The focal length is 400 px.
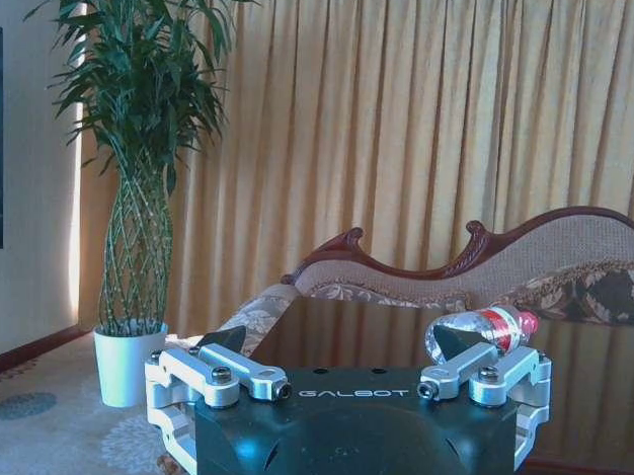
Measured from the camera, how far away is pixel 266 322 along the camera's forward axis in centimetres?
128.8

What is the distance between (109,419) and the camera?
1.71 m

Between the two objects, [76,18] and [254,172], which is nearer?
[76,18]

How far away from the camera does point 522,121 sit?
7.552ft

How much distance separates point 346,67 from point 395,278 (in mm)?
1317

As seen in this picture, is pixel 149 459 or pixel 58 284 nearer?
pixel 149 459

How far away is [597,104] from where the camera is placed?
225.8 cm

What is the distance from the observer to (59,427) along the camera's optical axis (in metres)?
1.63

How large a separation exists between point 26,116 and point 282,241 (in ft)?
5.07

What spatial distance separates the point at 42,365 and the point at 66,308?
437 millimetres

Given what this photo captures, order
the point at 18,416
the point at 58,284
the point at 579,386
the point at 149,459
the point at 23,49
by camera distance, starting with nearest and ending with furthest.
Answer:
the point at 579,386, the point at 149,459, the point at 18,416, the point at 23,49, the point at 58,284

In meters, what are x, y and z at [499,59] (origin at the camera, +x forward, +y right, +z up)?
(2.254, 1.047, 1.021)

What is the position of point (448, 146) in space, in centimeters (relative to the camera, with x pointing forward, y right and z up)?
(230.8, 76.6, 53.1)

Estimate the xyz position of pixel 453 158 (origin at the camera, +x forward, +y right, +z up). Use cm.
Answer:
(230.4, 79.4, 46.0)

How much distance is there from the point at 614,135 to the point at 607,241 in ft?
3.01

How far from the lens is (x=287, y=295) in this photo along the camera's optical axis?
1.68 metres

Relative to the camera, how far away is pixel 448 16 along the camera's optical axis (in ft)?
7.51

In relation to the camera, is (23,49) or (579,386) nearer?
(579,386)

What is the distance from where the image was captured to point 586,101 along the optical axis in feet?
7.44

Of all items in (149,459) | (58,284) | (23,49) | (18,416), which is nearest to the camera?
(149,459)

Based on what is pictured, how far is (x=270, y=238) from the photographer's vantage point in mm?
2494

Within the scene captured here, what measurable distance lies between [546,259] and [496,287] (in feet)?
0.82

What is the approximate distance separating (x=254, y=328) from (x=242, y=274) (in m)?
1.35
